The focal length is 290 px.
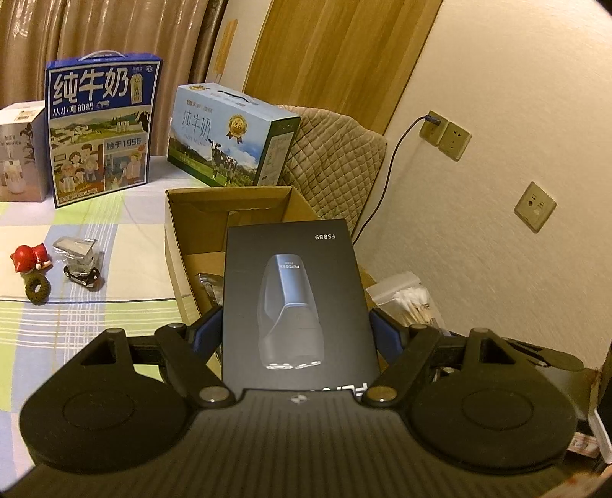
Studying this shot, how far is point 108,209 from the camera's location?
18.27 inches

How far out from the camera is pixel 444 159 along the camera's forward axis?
2.308ft

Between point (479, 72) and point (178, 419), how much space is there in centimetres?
87.3

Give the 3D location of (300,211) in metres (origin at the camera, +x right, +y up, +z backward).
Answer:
(0.001, 0.053, -0.462)

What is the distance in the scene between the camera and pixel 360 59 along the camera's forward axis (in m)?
0.678

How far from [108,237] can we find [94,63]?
0.305m

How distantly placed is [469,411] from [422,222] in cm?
81.8

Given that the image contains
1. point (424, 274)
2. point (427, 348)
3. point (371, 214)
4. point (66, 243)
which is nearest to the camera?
point (427, 348)

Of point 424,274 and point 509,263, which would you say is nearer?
point 509,263

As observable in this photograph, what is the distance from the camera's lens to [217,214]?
1.403 feet

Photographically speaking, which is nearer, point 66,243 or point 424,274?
point 66,243

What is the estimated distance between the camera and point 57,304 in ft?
0.958

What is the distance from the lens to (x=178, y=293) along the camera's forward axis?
0.341 meters

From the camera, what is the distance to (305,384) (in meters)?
0.112

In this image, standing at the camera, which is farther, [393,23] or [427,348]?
[393,23]

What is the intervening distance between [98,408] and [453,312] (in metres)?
0.819

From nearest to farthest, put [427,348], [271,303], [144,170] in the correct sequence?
1. [427,348]
2. [271,303]
3. [144,170]

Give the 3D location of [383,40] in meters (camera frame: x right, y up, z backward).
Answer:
(0.245, 0.589, -0.651)

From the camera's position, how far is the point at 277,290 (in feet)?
0.450

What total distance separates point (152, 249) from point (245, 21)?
73.0cm

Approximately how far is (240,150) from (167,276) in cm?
28.7

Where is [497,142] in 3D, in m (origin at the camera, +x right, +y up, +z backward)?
(0.490, 0.252, -0.553)

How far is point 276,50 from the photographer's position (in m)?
0.591
